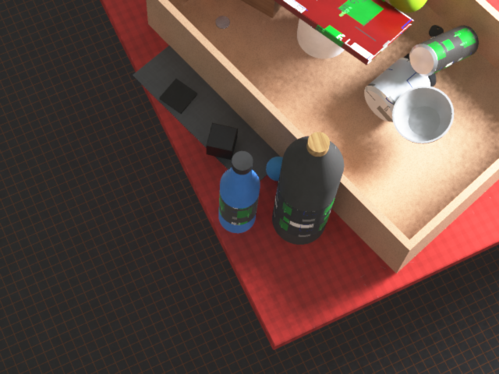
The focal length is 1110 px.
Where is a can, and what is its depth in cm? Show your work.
Pixel: (444, 50)
Opposite edges: (437, 36), (450, 65)
Size in the image = √((450 − 437)² + (65 − 36)²) = 32 px
Physical size ≈ 5.1 cm
Distance = focal length × physical size ÷ size in the image = 1110 × 5.1 ÷ 32 = 176.9 cm
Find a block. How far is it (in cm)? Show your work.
Pixel: (221, 141)
Opposite edges: (217, 157), (225, 126)
Size in the image = √((225 − 217)² + (157 − 126)²) = 32 px
Physical size ≈ 5.3 cm
Distance = focal length × physical size ÷ size in the image = 1110 × 5.3 ÷ 32 = 183.8 cm
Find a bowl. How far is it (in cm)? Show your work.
Pixel: (422, 114)
Opposite edges: (396, 101), (449, 128)
Size in the image = √((449 − 396)² + (128 − 101)²) = 59 px
Physical size ≈ 9.5 cm
Distance = focal length × physical size ÷ size in the image = 1110 × 9.5 ÷ 59 = 178.7 cm
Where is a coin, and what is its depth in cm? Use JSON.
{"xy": [222, 22], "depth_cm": 190.2}
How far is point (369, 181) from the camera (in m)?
1.81
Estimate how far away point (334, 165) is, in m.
1.54
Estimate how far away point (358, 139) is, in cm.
183.5
